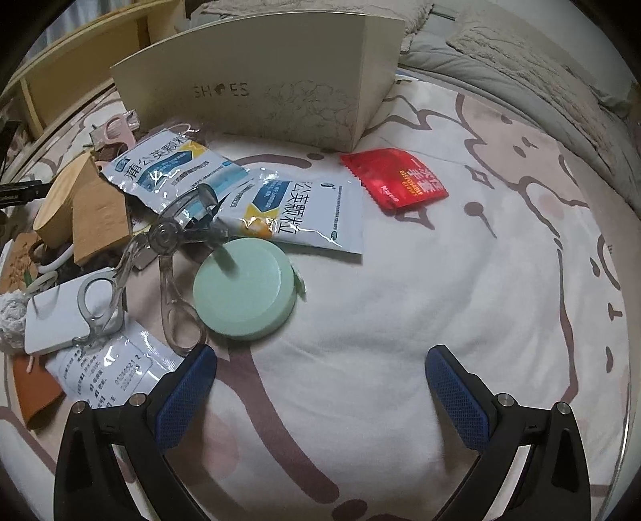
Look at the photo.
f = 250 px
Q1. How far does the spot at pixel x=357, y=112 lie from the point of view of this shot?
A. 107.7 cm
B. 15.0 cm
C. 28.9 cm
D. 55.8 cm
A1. B

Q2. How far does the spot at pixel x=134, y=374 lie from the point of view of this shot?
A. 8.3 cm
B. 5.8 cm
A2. A

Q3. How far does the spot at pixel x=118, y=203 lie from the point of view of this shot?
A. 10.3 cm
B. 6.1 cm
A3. A

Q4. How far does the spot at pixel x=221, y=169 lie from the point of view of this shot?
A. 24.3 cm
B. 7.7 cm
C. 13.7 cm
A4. C

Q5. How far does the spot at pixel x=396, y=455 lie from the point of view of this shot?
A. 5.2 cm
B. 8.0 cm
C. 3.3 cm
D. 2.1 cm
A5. B

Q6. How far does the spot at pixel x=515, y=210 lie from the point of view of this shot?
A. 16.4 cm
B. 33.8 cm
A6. A

